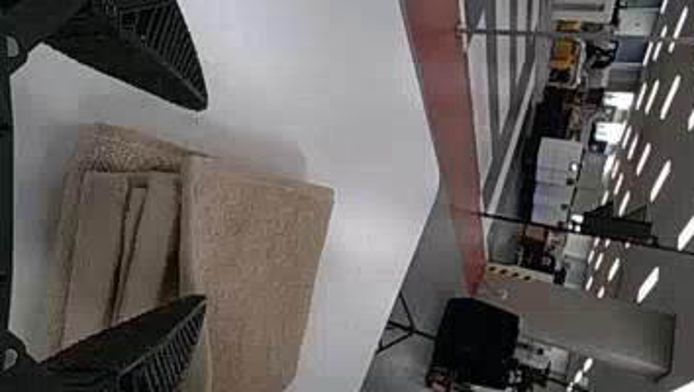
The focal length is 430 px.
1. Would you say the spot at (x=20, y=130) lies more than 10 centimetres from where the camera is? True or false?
True.
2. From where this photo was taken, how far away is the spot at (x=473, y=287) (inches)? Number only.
223.6
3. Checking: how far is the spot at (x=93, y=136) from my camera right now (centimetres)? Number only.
21.7
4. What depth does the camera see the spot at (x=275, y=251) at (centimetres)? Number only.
31.6
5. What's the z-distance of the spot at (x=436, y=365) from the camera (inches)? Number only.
156.9
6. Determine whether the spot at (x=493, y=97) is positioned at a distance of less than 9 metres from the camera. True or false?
True.
